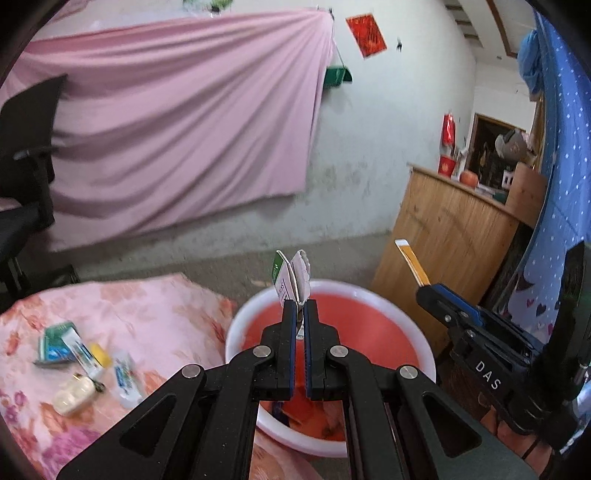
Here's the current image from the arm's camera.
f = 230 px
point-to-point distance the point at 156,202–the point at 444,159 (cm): 114
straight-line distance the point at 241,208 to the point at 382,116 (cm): 122
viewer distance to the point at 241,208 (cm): 116
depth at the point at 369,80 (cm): 116
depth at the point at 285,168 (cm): 111
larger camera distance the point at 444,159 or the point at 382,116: point at 382,116
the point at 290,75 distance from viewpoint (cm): 86
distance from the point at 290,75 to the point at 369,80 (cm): 68
